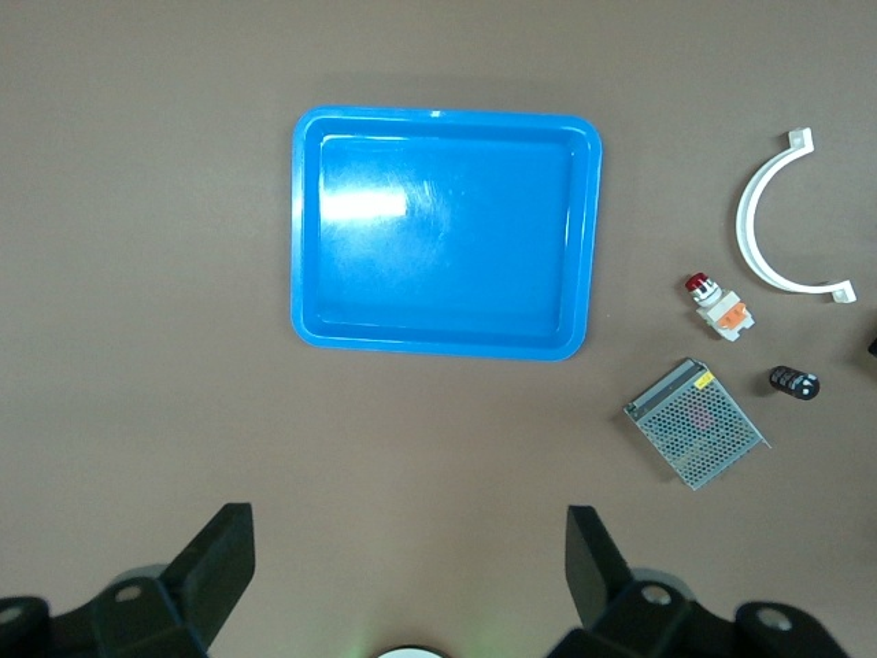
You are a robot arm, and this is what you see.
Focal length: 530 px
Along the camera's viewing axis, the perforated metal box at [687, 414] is 0.595 m out.
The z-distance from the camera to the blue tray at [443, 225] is 0.609 m.
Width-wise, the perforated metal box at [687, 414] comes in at 0.123 m.
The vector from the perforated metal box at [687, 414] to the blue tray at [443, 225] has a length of 0.349 m.
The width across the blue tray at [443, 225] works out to 0.334 m.
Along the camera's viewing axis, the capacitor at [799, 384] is 0.575 m out.
